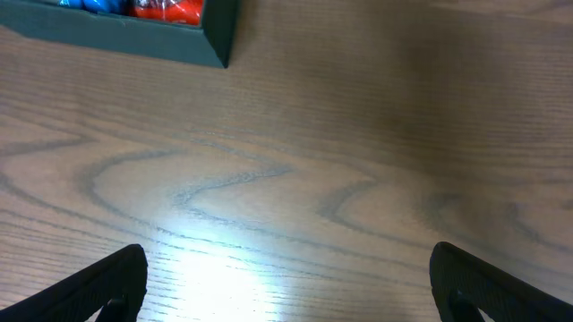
From the lens, the surface at (181,233) is about 275 mm away.
The surface at (157,298) lies at a distance from the surface at (55,173) of about 156 mm.
The depth of the surface at (55,173) is 280 mm.
The surface at (316,229) appears at a camera distance of 273 mm.
In camera coordinates, the surface at (181,46) has a depth of 241 mm.
The estimated distance from the surface at (316,229) to the surface at (269,182) is 62 mm.
